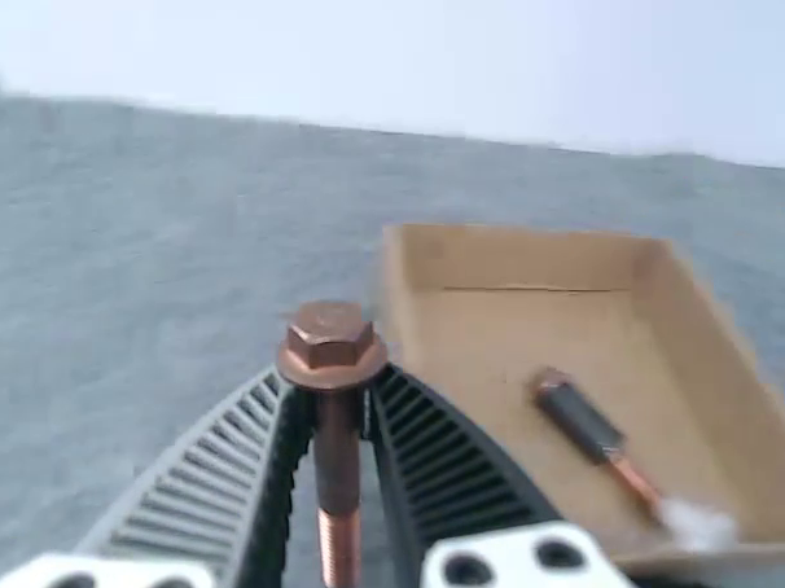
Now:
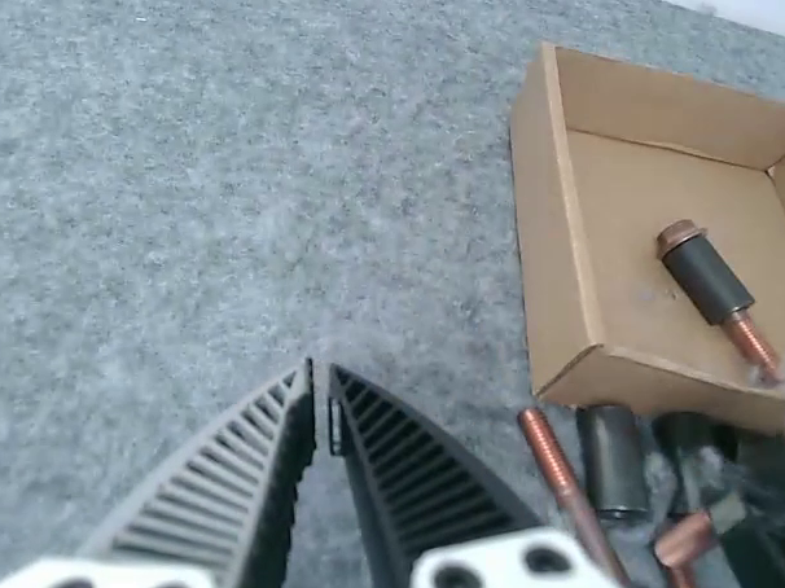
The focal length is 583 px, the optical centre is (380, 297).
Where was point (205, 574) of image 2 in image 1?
on the gripper
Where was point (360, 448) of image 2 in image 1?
on the gripper
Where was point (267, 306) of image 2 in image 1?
hidden
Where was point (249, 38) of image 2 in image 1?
[124, 279]
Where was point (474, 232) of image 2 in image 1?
hidden
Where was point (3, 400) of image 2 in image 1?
out of view
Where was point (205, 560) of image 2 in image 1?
on the gripper
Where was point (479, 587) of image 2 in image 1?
on the gripper
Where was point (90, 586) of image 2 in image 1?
on the gripper
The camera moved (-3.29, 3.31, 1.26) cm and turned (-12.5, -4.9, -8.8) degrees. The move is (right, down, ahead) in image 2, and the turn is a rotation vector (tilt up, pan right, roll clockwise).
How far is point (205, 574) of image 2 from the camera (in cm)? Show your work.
Same point in image 1: it moves with the camera, so can't triangulate
Depth ≈ 7.4 cm
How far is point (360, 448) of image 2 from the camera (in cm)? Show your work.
Same point in image 1: it moves with the camera, so can't triangulate
Depth ≈ 10.8 cm
